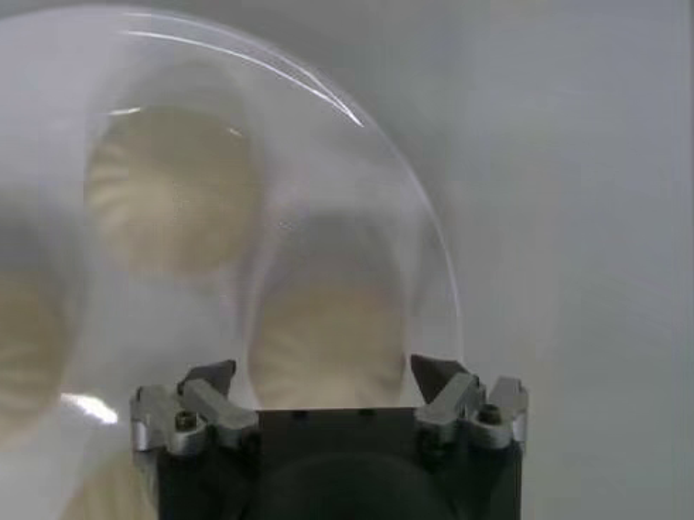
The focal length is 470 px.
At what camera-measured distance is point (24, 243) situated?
8.29 inches

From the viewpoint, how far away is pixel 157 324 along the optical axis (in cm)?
23.0

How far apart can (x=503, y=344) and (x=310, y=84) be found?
188 millimetres

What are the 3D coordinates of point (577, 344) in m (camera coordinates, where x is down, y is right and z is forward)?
(0.053, 0.145, 0.304)

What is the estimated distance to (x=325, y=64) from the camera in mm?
261

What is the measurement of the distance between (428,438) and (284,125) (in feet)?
0.541

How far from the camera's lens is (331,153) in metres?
0.245

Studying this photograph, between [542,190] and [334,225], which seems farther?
[542,190]

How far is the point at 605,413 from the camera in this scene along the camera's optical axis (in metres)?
0.309

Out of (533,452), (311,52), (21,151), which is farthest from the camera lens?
(533,452)

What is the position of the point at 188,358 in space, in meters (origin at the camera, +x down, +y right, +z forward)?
(0.051, -0.082, 0.234)

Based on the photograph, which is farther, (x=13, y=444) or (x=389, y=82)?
(x=389, y=82)

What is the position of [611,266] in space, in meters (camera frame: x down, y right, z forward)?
(0.004, 0.170, 0.312)

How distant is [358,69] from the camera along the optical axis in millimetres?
266

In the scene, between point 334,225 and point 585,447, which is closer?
point 334,225

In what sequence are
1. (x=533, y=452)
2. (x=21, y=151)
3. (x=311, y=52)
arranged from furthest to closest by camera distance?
(x=533, y=452) > (x=311, y=52) > (x=21, y=151)

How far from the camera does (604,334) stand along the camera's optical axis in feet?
1.016

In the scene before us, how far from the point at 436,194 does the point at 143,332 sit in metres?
0.179

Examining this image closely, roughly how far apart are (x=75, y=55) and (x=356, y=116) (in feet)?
0.448

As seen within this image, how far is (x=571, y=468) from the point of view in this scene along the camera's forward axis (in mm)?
301

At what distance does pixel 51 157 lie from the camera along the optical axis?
0.697 feet

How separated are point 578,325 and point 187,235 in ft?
0.804

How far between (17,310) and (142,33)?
0.462 ft
